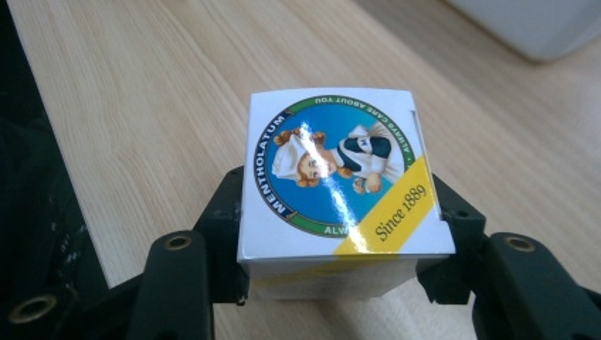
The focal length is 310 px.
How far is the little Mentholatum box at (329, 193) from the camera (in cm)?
6.8
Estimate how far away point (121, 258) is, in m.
0.130
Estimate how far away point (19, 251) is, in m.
0.164
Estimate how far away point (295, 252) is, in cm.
6.1
